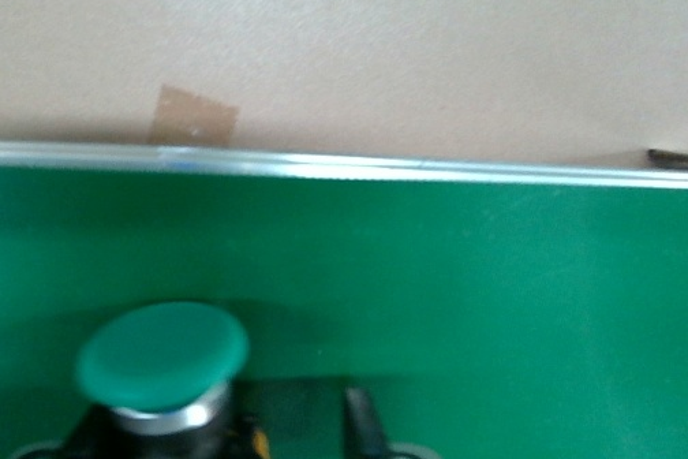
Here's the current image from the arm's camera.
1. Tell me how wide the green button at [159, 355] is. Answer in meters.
Just about 0.039 m.
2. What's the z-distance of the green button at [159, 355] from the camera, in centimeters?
I'd estimate 12.2 cm.
